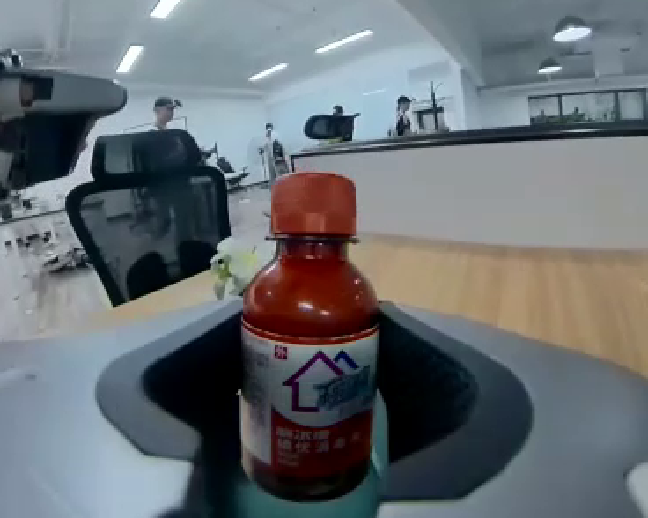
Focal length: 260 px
Input: Judging from the image, how far is the spot at pixel 196,62 from the bottle at 310,349 (m)?
Output: 7.2
Input: Is the bottle at 310,349 out past 0.2 m from the camera? Write 1 for yes and 0 for no.
Output: 0
Input: Seen from the camera, which is farther off, the spot at pixel 236,34 or the spot at pixel 448,29?
Output: spot at pixel 236,34
Input: Please compute the straight-line distance between the spot at pixel 294,164 and the spot at pixel 236,34. [m]
Output: 5.3
